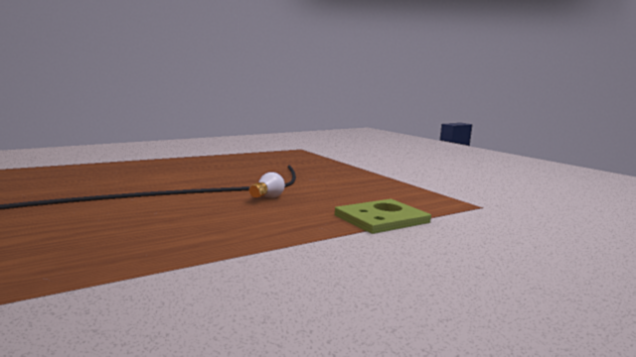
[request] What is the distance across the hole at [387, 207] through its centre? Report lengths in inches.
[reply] 1.1
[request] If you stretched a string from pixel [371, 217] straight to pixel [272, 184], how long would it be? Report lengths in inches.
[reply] 4.5
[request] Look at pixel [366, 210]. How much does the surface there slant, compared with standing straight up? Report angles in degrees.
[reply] 88
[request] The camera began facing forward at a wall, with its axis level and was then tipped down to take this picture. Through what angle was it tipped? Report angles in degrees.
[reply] 14
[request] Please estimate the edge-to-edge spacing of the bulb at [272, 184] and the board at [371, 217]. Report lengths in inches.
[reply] 2.7
